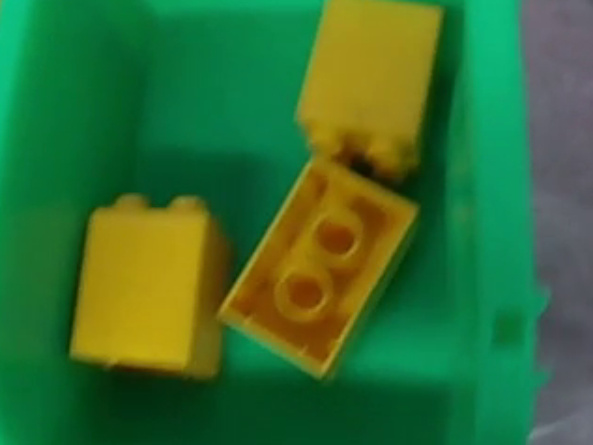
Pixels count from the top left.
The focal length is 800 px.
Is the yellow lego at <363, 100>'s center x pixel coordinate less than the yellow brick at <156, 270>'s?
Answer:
no
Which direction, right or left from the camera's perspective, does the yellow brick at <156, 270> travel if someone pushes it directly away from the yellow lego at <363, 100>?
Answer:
left
